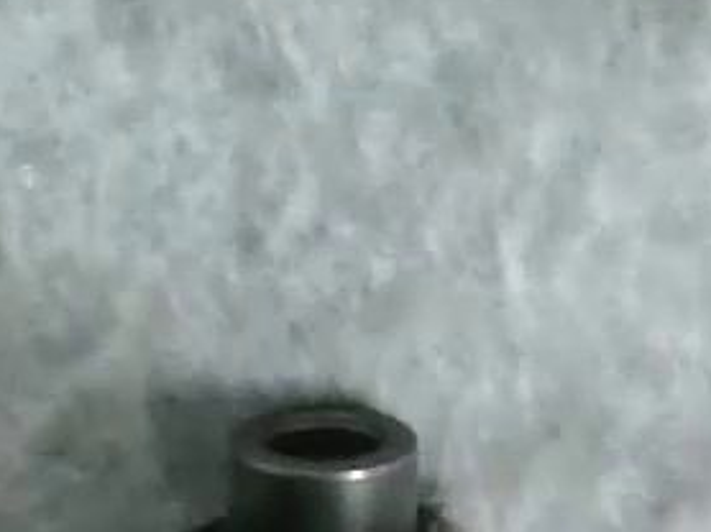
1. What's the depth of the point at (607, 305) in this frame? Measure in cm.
It's about 11 cm away.
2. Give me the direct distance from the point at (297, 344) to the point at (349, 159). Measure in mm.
I'd say 19 mm.
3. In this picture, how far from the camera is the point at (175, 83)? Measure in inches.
I'd estimate 4 in.
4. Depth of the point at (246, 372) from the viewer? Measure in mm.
It's roughly 113 mm from the lens.
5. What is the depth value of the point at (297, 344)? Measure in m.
0.11 m.
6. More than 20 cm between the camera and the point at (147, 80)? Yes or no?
no
